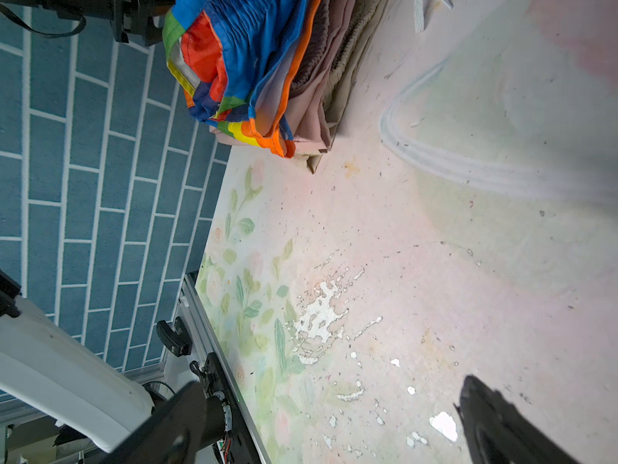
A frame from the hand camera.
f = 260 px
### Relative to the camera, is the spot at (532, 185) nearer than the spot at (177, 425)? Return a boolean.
False

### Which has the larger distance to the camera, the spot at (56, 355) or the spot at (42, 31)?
The spot at (42, 31).

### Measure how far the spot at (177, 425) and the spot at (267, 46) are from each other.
22.8 cm.

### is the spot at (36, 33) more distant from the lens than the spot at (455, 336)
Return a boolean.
True

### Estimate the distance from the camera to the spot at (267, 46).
20.9 cm.

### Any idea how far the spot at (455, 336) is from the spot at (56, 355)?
36.3 cm.

